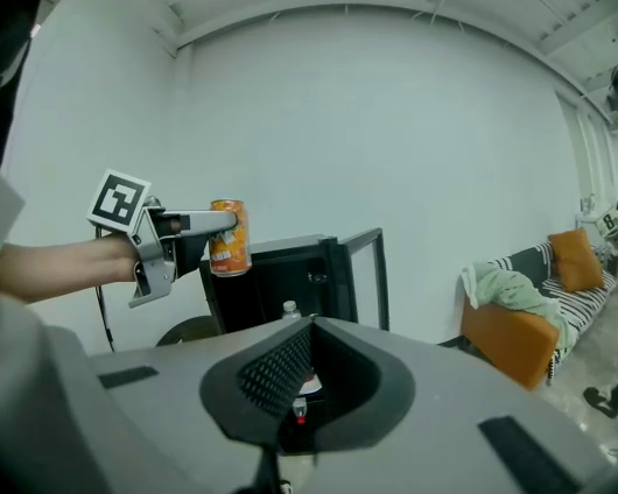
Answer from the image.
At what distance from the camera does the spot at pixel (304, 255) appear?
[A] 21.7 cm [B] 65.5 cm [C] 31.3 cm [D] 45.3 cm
D

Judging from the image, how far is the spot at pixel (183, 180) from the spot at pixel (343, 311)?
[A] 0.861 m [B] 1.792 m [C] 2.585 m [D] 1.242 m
D

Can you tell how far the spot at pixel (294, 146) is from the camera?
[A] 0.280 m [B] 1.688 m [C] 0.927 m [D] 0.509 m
C

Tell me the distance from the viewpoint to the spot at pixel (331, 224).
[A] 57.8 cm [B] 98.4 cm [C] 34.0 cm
B

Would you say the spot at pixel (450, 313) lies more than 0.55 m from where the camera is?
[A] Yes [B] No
A

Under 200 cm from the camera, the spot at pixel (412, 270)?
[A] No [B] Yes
B

